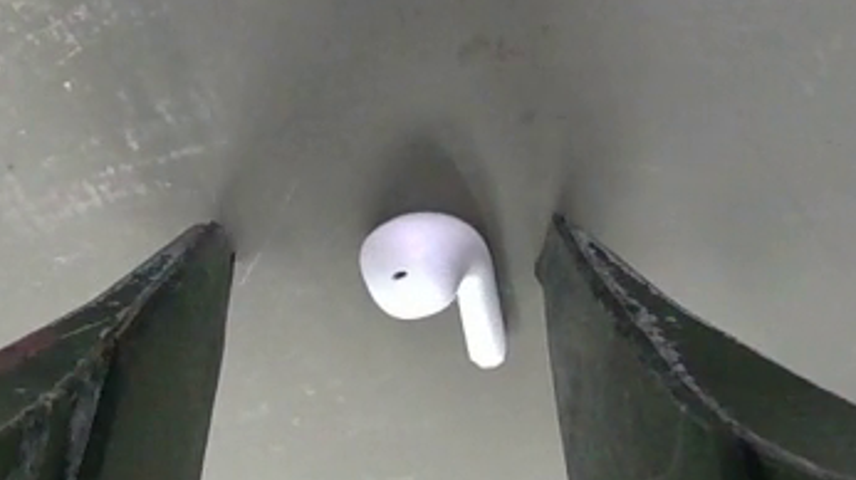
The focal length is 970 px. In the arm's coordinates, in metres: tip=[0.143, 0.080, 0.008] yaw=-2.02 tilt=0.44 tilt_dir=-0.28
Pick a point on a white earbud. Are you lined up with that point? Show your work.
White earbud: at (429, 275)
Spot straight below the gripper: (386, 243)
Offset right in the image ≈ 0.006 m
Offset up in the image ≈ -0.004 m
Image right, in the arm's axes = (cos(yaw), sin(yaw)) = (cos(-2.02), sin(-2.02)) = (-0.434, -0.901)
Image up, in the arm's axes = (-sin(yaw), cos(yaw)) = (0.901, -0.434)
Move = offset right × image right + offset up × image up = 0.006 × (-0.434, -0.901) + (-0.004) × (0.901, -0.434) = (-0.006, -0.004) m
Goal = tip + move = (0.143, 0.080) + (-0.006, -0.004) = (0.137, 0.076) m
Length of the move = √((-0.006)² + (-0.004)²) = 0.007 m
Lined up (within 0.02 m)? 0.007 < 0.02, so yes
